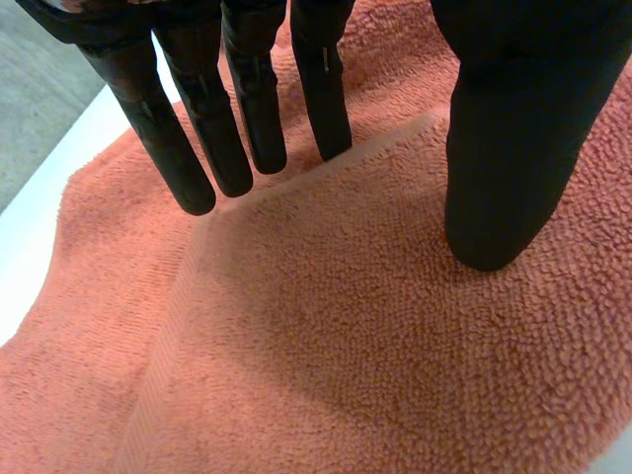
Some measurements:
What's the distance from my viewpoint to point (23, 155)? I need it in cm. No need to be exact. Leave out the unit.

48

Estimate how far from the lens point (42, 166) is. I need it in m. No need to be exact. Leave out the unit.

0.48

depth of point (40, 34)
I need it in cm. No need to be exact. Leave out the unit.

48

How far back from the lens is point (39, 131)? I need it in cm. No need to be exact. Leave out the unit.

49

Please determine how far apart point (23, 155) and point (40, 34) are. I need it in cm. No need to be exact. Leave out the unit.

15

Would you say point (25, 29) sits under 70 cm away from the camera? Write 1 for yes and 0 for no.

1

